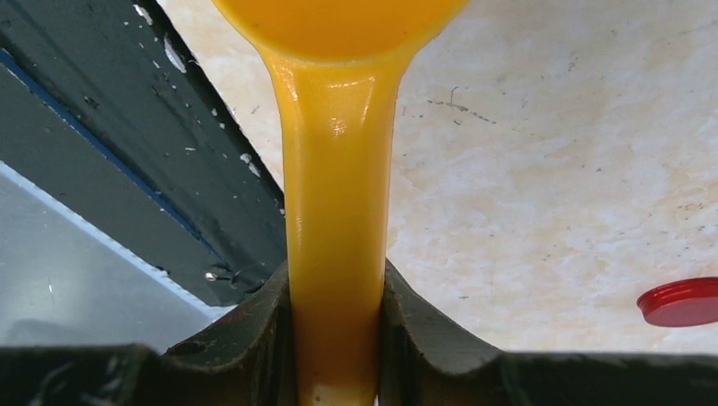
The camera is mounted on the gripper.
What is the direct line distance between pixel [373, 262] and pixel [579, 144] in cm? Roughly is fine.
Around 14 centimeters.
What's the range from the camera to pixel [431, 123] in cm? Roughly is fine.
I'd say 18 centimeters.
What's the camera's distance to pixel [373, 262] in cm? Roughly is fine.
Maybe 10 centimeters.
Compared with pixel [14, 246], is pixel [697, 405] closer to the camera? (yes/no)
Yes.
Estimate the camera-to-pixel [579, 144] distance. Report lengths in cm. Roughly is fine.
Maybe 19 centimeters.
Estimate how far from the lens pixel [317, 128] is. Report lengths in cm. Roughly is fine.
The depth is 8 centimeters.
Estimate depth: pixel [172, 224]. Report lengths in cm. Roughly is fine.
It's about 24 centimeters away.
